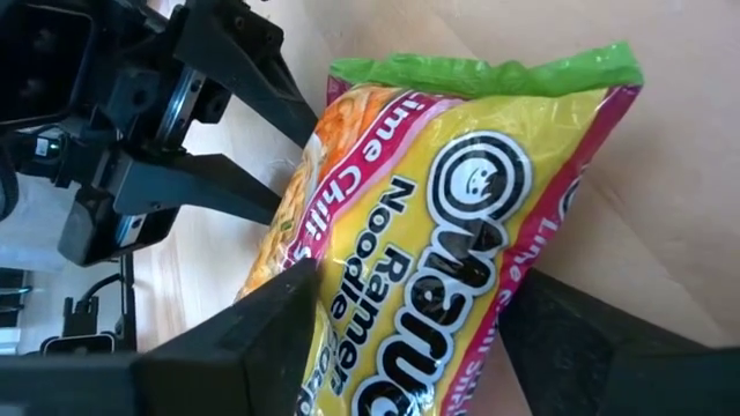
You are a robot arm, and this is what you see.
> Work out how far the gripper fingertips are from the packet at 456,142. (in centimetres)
roughly 4.4 cm
